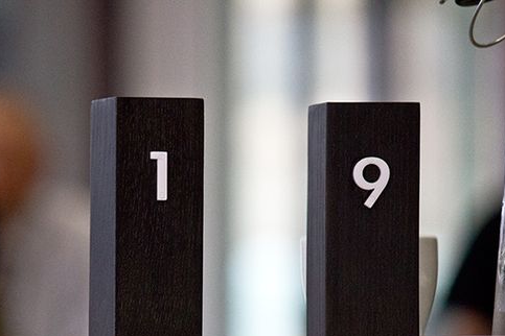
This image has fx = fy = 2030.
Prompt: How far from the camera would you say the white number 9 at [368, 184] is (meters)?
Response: 1.081 m

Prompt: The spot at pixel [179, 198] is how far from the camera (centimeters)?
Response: 108.7 cm

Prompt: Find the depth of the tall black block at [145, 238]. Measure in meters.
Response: 1.083 m

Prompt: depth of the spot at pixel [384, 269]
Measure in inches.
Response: 42.3 in

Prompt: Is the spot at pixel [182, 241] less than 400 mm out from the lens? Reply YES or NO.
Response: NO

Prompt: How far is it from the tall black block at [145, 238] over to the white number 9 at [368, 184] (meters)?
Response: 0.122 m

